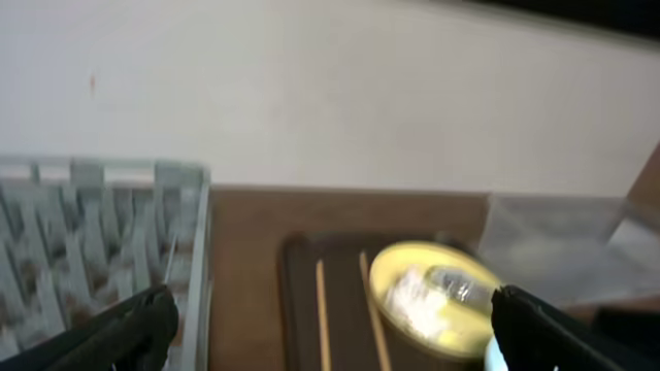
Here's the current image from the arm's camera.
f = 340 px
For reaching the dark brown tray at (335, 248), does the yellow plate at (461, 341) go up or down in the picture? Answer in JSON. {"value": "up"}
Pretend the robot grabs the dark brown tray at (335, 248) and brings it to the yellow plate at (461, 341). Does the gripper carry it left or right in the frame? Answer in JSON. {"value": "right"}
